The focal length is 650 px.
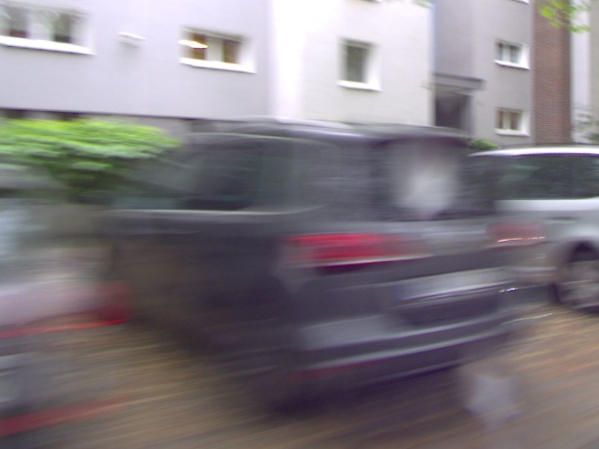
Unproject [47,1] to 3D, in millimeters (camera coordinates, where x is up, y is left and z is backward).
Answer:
(5207, 6039, -16446)

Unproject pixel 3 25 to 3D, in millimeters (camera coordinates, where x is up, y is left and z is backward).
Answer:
(4633, 7032, -16545)

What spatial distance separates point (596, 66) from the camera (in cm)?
2522

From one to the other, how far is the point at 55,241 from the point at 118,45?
51.1ft

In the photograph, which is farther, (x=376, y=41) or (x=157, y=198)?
(x=376, y=41)

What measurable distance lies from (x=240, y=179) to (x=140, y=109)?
14307 mm

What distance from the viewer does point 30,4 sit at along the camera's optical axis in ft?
54.2

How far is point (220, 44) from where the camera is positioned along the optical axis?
73.7 feet

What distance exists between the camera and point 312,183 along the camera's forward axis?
11.6 ft

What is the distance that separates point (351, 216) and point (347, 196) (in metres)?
0.11

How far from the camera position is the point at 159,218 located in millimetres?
5036

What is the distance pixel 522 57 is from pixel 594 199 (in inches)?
879

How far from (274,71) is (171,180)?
49.7ft

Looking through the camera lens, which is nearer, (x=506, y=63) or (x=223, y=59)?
(x=223, y=59)

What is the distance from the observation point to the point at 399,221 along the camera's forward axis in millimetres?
3446

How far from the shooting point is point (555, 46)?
25.5 metres

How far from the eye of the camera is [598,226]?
605 cm

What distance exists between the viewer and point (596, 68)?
25.2 meters

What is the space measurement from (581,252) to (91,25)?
14.3 metres

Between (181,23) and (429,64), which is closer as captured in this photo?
(181,23)

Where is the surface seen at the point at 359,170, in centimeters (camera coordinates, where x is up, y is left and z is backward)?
(27, -31, -337)

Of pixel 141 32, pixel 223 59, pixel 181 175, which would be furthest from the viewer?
pixel 223 59

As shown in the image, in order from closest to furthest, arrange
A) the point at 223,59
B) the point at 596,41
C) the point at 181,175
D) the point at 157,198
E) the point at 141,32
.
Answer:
1. the point at 181,175
2. the point at 157,198
3. the point at 141,32
4. the point at 223,59
5. the point at 596,41
